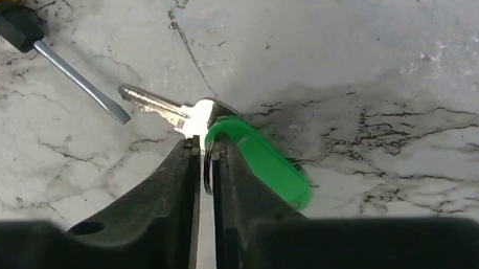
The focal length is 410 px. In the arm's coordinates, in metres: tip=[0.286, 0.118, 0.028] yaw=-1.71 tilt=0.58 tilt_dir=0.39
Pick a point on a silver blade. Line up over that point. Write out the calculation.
Silver blade: at (156, 104)
Going straight down, the gripper lands at: (214, 140)
Error right in the image ~ -0.027 m
Error up in the image ~ 0.008 m
Image right, in the arm's axes = (cos(yaw), sin(yaw)) = (cos(-1.71), sin(-1.71)) = (-0.139, -0.990)
Image up, in the arm's axes = (-sin(yaw), cos(yaw)) = (0.990, -0.139)
Move = error right * image right + error up * image up = -0.027 * (-0.139, -0.990) + 0.008 * (0.990, -0.139) = (0.012, 0.026) m
New position = tip + move = (0.286, 0.118) + (0.012, 0.026) = (0.298, 0.144) m
Distance to move = sqrt(0.012**2 + 0.026**2) = 0.029 m
Lined up before moving (within 0.02 m)? 0.029 >= 0.02, so no
